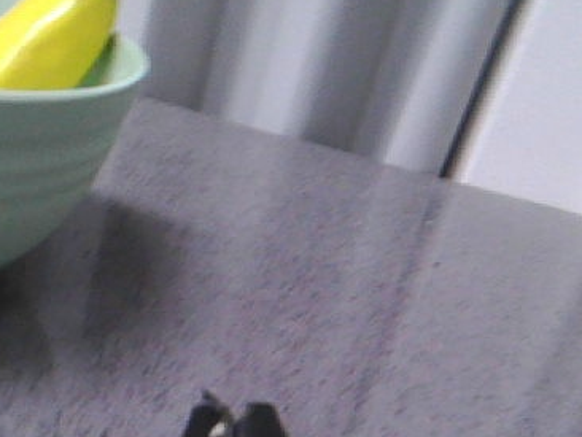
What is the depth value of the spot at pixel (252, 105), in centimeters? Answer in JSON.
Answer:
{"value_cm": 66.2}
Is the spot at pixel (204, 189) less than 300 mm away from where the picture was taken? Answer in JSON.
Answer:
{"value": false}
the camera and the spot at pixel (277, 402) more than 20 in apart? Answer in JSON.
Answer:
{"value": false}
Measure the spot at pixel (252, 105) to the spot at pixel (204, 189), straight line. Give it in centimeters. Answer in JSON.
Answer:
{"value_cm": 20.2}
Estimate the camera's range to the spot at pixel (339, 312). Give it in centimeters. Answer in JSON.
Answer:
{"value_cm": 37.3}
